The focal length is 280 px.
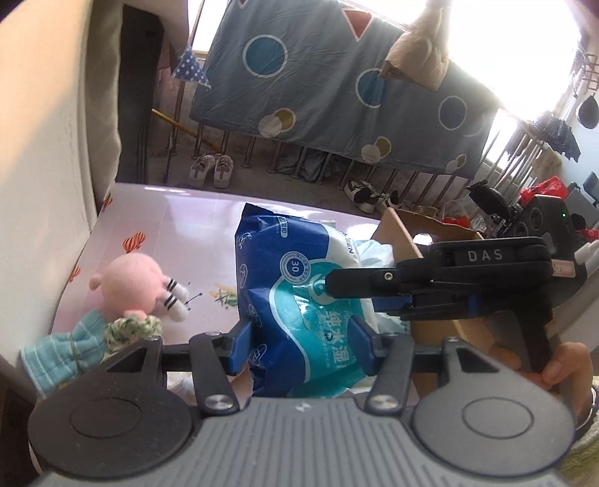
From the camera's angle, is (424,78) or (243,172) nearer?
(424,78)

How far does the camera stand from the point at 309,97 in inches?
49.74

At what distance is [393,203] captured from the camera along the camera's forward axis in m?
1.601

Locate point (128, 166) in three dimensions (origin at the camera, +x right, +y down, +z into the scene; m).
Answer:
(-0.493, -0.250, 0.652)

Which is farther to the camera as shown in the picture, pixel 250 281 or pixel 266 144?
pixel 266 144

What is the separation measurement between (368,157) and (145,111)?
123.2 centimetres

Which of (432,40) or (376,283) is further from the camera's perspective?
(432,40)

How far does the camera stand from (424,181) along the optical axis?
1.742 meters

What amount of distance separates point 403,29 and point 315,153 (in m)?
0.902

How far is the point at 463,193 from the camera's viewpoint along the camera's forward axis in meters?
1.775

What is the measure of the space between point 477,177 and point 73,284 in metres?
2.232

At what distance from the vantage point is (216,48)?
1.003 meters

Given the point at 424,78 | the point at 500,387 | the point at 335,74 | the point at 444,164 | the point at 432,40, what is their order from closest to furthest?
the point at 500,387 < the point at 432,40 < the point at 424,78 < the point at 335,74 < the point at 444,164

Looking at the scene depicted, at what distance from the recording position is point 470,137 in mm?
1440

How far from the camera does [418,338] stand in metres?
0.385

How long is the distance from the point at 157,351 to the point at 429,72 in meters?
1.176

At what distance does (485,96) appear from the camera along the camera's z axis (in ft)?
4.052

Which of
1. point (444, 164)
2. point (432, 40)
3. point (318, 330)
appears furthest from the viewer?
point (444, 164)

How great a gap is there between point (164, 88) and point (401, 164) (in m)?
1.453

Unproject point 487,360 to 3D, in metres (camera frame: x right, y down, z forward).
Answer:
(0.060, 0.034, 0.072)

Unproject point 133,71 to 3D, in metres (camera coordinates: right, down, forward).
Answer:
(-0.407, -0.442, 0.472)

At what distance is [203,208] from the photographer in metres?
0.529

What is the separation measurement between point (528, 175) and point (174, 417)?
2.626 meters
